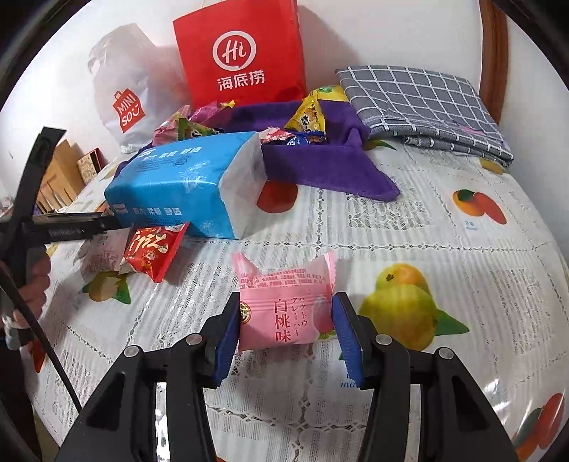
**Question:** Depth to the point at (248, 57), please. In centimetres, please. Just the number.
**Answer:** 28.0

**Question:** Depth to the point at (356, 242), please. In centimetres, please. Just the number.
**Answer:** 15.9

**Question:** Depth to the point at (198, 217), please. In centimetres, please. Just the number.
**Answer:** 15.9

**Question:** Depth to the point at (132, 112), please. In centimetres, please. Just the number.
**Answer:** 32.9

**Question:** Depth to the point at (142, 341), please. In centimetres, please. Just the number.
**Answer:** 11.5

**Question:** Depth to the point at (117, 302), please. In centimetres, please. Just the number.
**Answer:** 13.8

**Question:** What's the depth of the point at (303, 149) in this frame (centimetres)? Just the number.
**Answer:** 19.3

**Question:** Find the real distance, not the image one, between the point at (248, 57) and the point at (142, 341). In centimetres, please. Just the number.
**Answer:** 43.0

